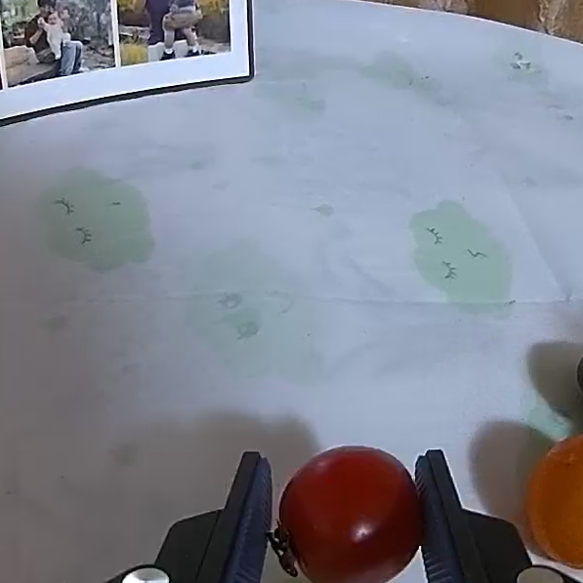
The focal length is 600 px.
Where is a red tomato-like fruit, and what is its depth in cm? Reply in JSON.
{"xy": [351, 506], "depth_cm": 10.6}
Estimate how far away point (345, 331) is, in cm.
20.7
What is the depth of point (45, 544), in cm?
13.6
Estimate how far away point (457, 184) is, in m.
0.289
